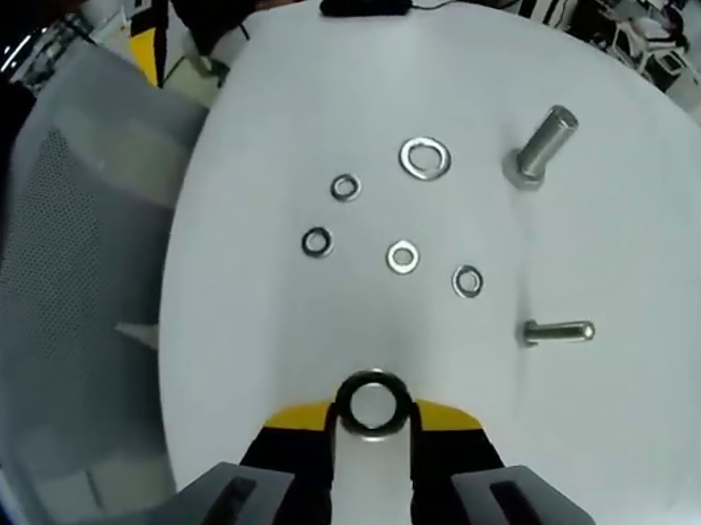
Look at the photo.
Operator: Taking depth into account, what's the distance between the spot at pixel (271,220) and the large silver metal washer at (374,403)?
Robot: Around 13.0 centimetres.
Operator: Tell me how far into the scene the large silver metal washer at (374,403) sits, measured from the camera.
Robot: Around 14.3 centimetres.
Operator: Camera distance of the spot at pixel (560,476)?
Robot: Around 10.9 centimetres.
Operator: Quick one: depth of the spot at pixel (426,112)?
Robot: Around 18.9 centimetres.
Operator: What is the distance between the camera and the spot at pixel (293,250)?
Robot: Around 17.0 centimetres.
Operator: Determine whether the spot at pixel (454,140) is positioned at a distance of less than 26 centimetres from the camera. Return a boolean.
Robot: True
